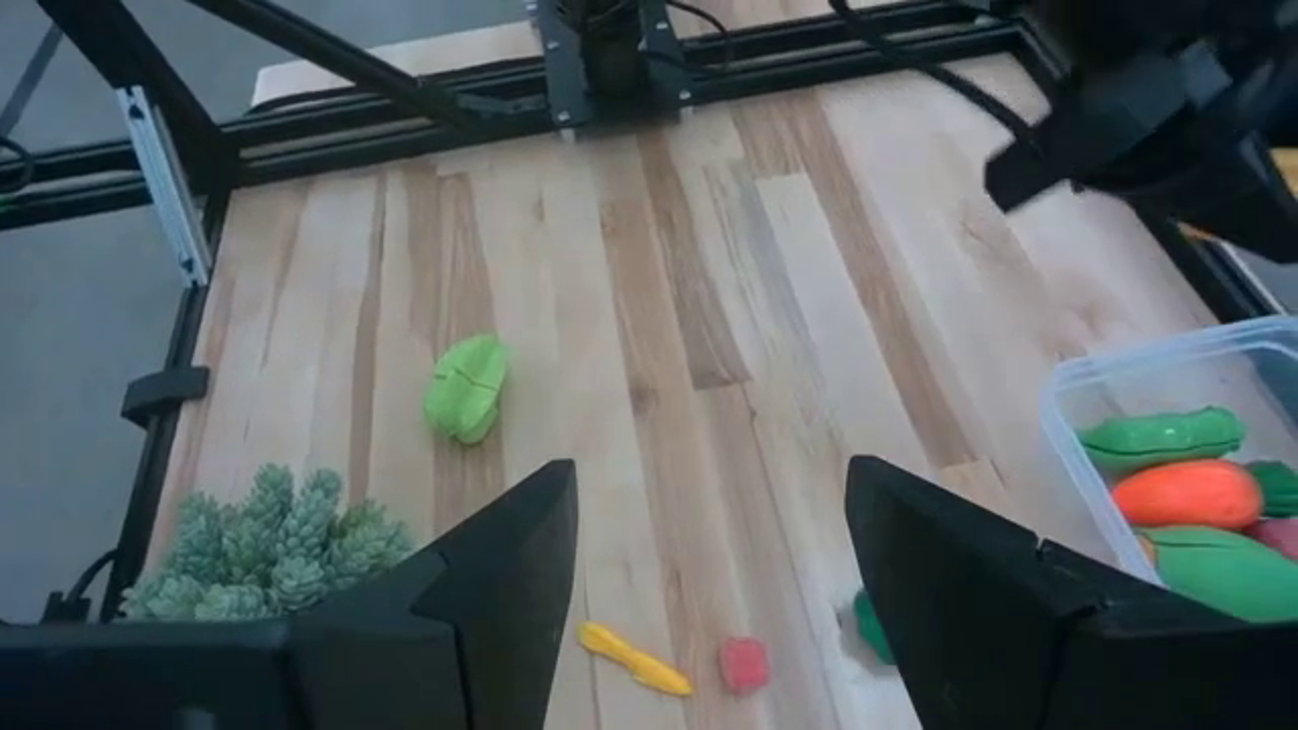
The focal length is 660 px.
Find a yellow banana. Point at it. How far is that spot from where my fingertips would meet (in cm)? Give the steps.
Where the fingertips would meet: pixel (716, 482), depth ≈ 10.9 cm
Yellow banana: pixel (656, 676), depth ≈ 35.0 cm
Forward = object depth - fingertip depth = 35.0 - 10.9 = 24.1 cm
Right of the fingertips ≈ -0.9 cm
Down from the fingertips ≈ 14.5 cm
Distance = sqrt(forward^2 + right^2 + down^2) = sqrt(24.1^2 + (-0.9)^2 + 14.5^2) = 28.1 cm
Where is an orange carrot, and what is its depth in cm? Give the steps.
Position in the image: (1191, 493)
Edges: (1187, 461), (1187, 524)
Size in pixels = 524 - 461 = 63 px
Actual size ≈ 3.5 cm
Depth = focal length * actual size / size in pixels = 660 * 3.5 / 63 = 36.7 cm
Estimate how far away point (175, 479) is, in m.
0.440
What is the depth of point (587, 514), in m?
0.408
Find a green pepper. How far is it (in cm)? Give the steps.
Position in the image: (1132, 443)
Edges: (1159, 414), (1167, 462)
Size in pixels = sqrt((1167 - 1159)^2 + (462 - 414)^2) = 49 px
Actual size ≈ 2.8 cm
Depth = focal length * actual size / size in pixels = 660 * 2.8 / 49 = 37.7 cm
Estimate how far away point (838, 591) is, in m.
0.373
